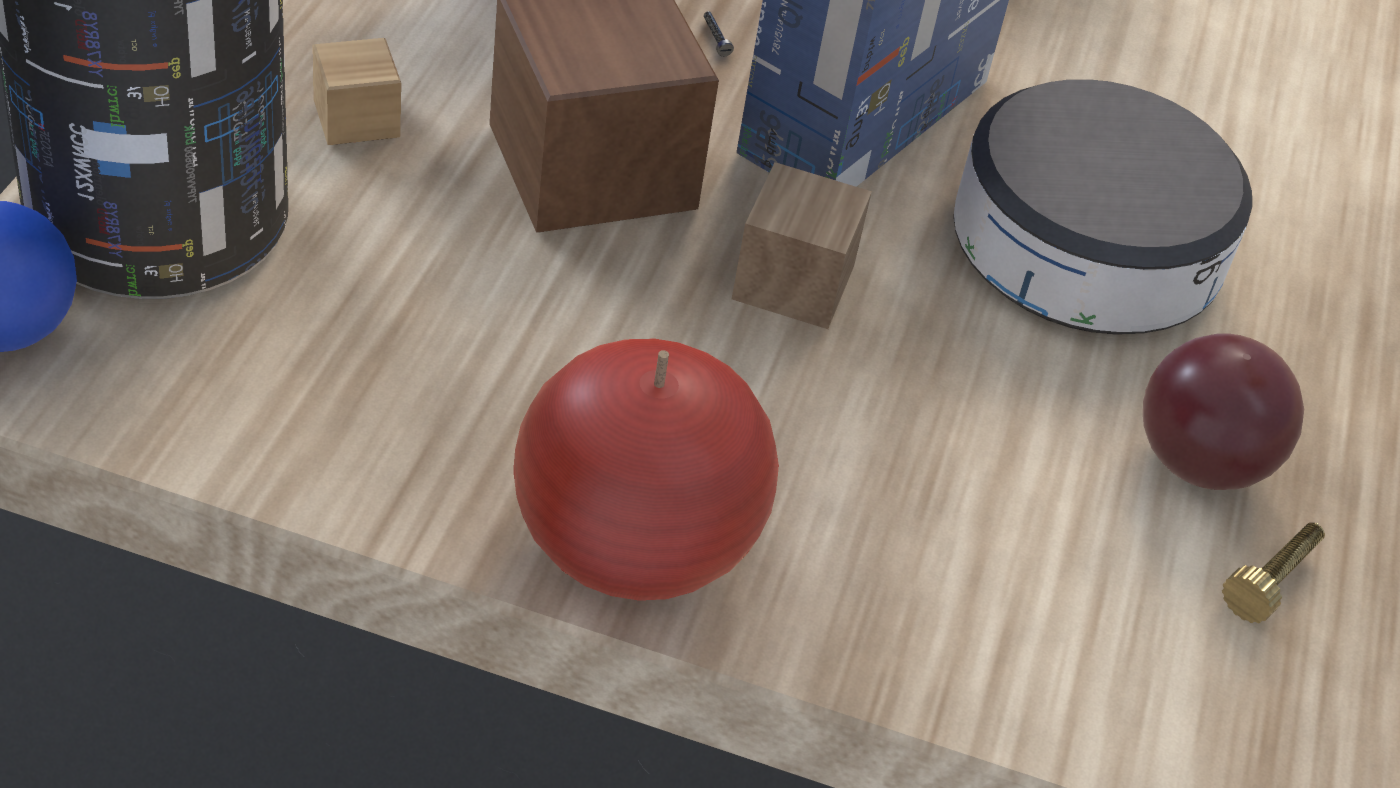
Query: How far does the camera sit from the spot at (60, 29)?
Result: Approx. 20.0 inches.
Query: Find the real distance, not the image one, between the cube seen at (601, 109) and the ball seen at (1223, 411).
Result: Approx. 7.5 inches.
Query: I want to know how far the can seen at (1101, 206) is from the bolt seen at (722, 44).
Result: Approx. 5.9 inches.
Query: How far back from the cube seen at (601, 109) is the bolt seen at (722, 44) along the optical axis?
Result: Approx. 3.7 inches.
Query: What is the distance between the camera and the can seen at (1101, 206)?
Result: Approx. 23.7 inches.
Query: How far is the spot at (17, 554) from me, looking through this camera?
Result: Approx. 57.3 inches.
